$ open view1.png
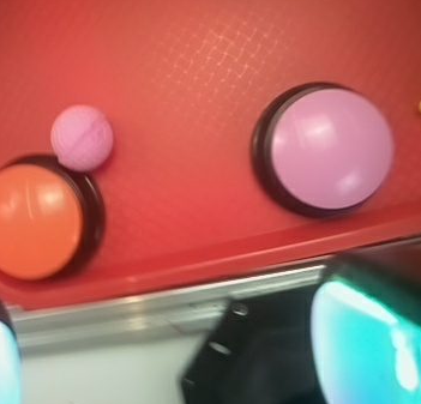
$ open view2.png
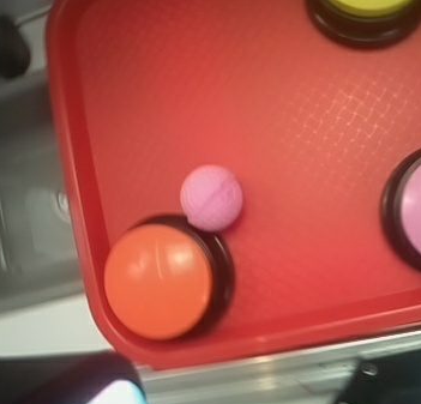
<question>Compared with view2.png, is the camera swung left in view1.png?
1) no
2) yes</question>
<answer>1</answer>
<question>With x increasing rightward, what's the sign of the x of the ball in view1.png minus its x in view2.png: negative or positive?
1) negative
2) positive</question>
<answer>1</answer>
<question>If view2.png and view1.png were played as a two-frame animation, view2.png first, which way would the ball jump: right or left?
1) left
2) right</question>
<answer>1</answer>
